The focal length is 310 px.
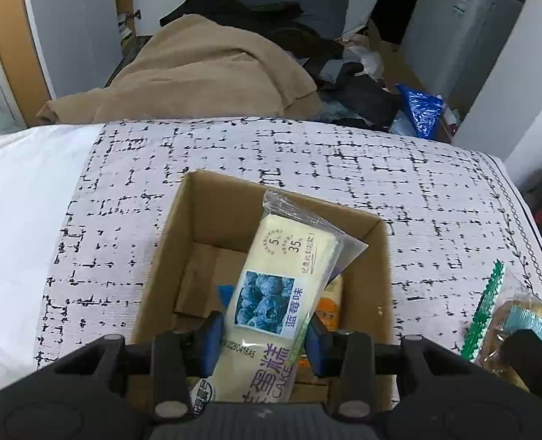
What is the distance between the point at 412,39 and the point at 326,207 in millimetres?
1505

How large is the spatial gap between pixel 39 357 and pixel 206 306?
0.556 ft

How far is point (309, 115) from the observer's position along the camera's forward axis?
2.778 ft

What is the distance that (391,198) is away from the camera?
1.221 feet

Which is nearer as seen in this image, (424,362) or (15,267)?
(424,362)

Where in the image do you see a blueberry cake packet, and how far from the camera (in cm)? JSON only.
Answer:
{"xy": [278, 281], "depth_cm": 13.2}

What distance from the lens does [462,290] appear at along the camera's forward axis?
30.6 cm

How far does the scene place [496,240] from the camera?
355mm

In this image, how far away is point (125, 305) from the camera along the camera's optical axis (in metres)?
0.250

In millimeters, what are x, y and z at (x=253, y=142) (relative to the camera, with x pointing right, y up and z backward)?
(-22, 101, -394)

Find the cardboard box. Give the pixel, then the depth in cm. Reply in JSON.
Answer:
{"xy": [166, 257], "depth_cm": 19.5}

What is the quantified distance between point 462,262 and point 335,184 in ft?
0.618

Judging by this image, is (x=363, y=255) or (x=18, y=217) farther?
(x=18, y=217)

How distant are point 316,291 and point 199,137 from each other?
12.25 inches

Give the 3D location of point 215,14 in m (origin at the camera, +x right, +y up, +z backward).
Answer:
(-0.241, 0.943, -1.181)

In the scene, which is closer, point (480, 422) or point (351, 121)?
point (480, 422)

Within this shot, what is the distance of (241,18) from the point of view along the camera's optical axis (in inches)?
46.52

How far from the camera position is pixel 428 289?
0.993ft

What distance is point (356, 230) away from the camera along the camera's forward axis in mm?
241
